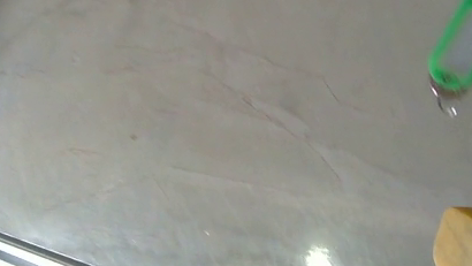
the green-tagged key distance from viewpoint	0.215 meters.
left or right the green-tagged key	Right.
